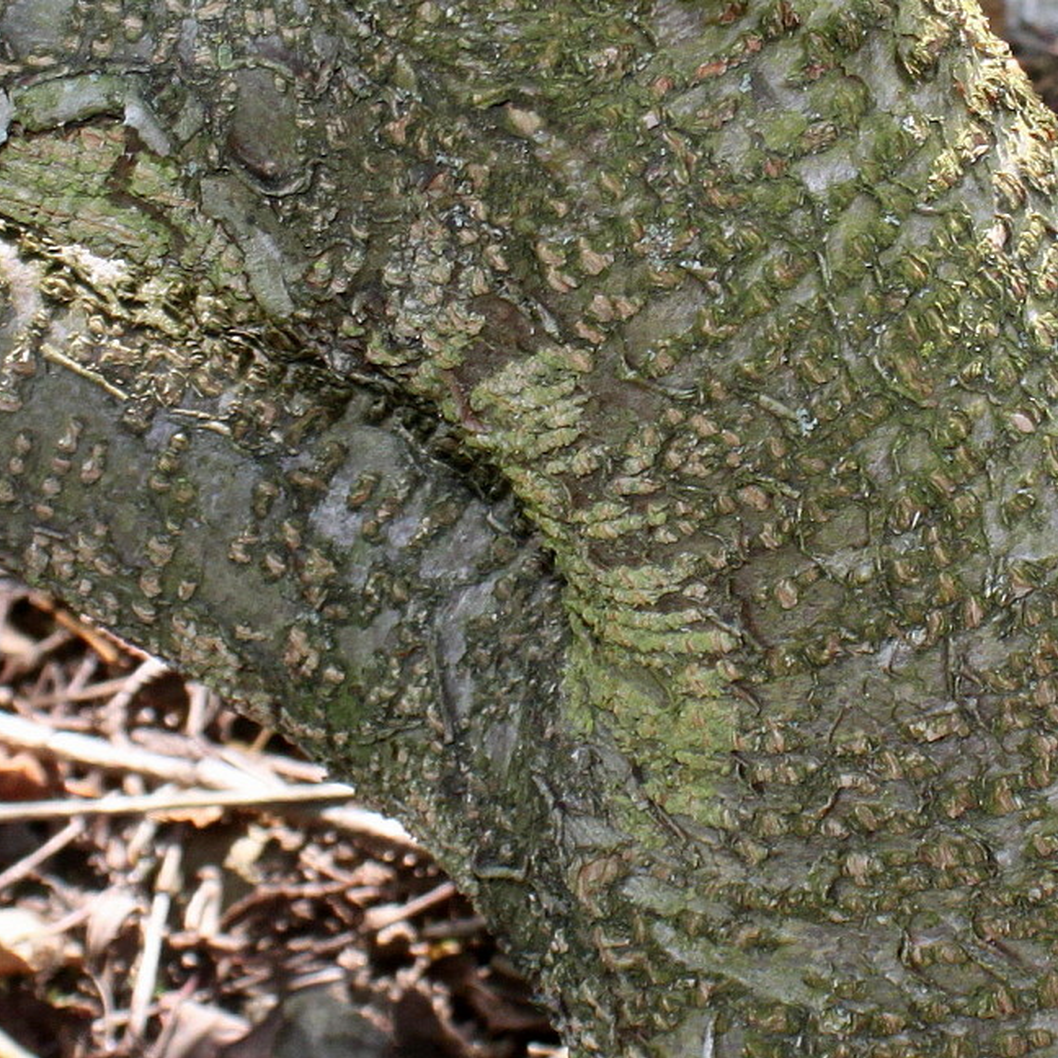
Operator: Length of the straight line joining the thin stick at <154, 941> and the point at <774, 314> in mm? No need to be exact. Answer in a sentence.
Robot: It's about 343 mm.
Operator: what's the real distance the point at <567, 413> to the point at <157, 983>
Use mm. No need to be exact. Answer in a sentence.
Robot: It's about 310 mm.
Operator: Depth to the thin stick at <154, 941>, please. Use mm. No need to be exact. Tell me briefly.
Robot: Looks like 701 mm.
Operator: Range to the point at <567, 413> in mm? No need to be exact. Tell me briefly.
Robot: 465 mm.
